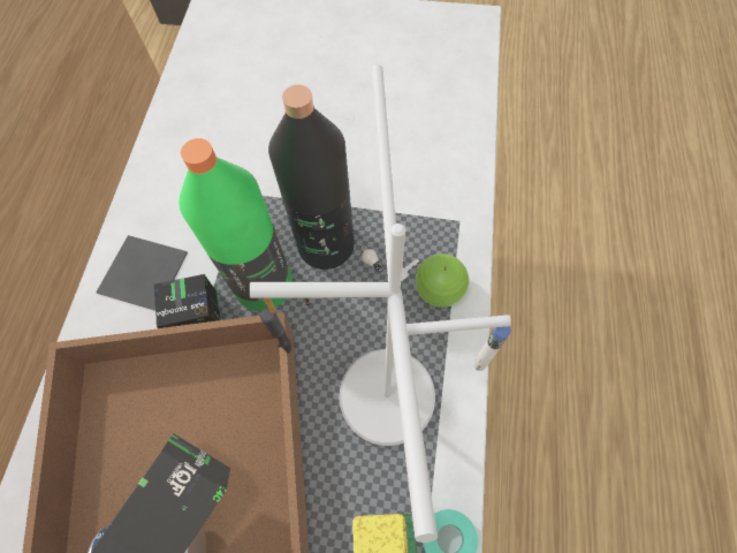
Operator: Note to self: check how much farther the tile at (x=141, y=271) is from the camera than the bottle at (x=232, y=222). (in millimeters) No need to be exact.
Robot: 240
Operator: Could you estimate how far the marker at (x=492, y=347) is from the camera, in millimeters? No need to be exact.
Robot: 487
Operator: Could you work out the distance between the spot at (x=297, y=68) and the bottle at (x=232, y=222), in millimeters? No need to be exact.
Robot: 525
